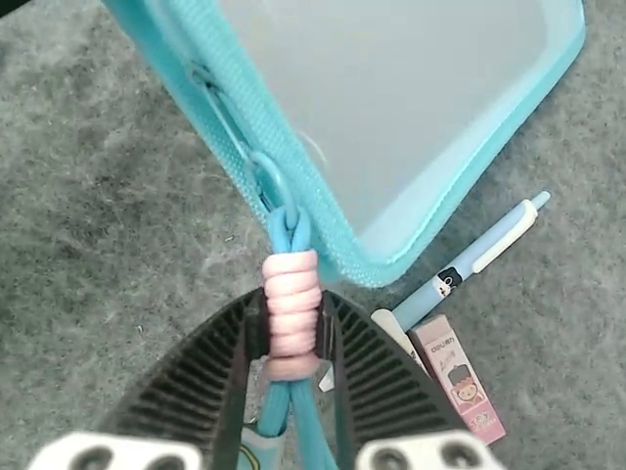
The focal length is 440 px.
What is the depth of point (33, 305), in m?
0.182
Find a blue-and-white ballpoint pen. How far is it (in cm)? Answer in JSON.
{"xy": [520, 219], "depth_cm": 21.2}
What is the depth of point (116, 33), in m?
0.199
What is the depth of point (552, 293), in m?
0.221
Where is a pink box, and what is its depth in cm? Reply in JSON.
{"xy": [442, 352], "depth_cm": 19.3}
